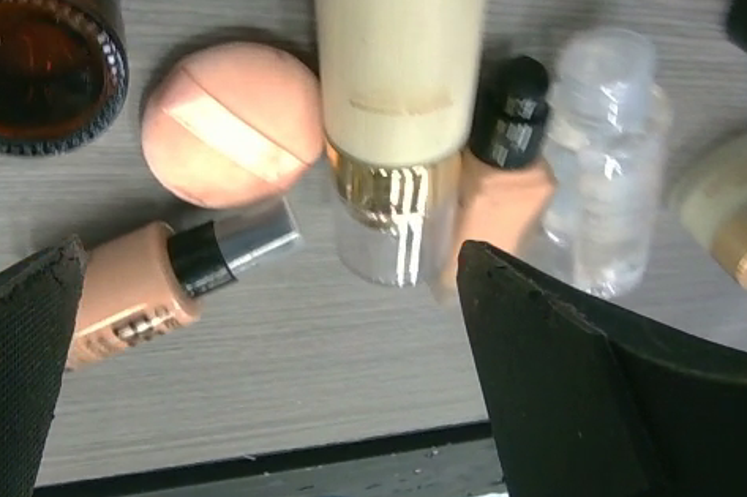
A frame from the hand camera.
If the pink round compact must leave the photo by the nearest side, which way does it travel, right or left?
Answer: left
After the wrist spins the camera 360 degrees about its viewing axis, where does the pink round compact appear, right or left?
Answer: left
